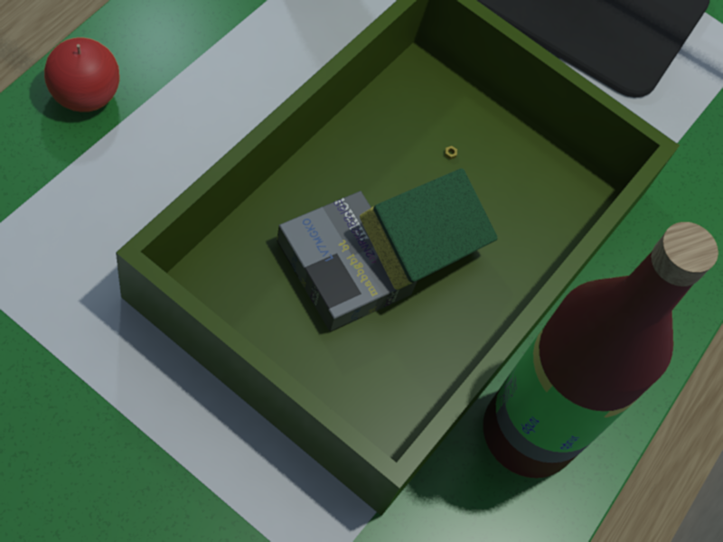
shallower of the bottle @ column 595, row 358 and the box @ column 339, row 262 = bottle
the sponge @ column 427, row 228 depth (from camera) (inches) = 33
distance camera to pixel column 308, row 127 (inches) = 36
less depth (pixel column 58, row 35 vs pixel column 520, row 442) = pixel column 520, row 442
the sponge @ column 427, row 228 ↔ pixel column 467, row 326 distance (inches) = 4
